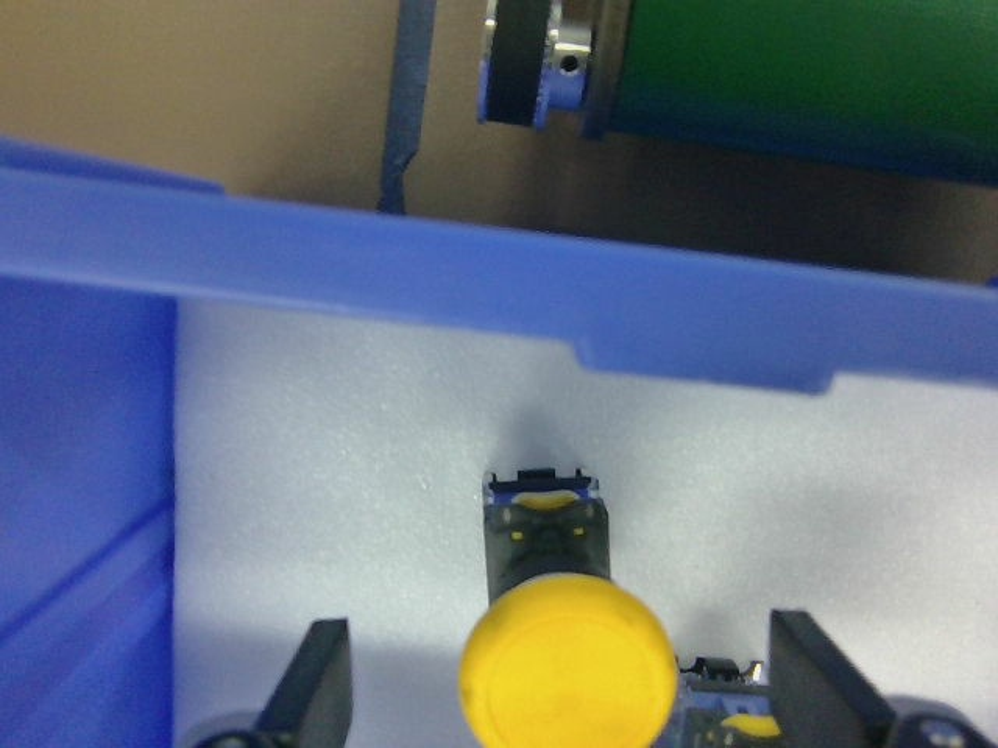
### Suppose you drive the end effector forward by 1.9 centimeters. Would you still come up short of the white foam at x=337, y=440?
yes

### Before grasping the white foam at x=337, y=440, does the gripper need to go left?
yes

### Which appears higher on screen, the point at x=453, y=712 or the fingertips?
the fingertips

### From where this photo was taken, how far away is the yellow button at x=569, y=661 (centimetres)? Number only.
12.4

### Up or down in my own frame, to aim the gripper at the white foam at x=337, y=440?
up

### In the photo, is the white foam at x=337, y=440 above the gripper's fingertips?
yes

